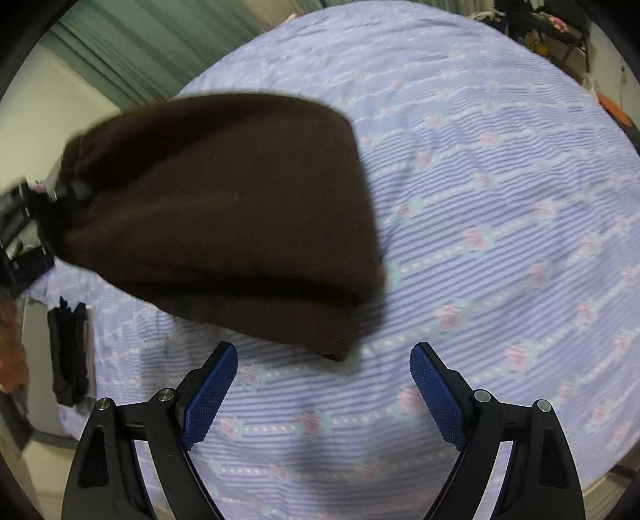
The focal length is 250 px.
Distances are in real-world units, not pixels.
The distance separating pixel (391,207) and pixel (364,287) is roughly 4 in.
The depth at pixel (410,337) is 7 in.
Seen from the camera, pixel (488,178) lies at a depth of 7 in.
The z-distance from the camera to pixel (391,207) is 8 in.
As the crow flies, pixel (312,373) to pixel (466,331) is 5 in.
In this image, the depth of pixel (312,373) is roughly 7 in.
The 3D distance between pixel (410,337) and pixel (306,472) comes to 6 in.
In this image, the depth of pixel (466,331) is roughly 6 in.
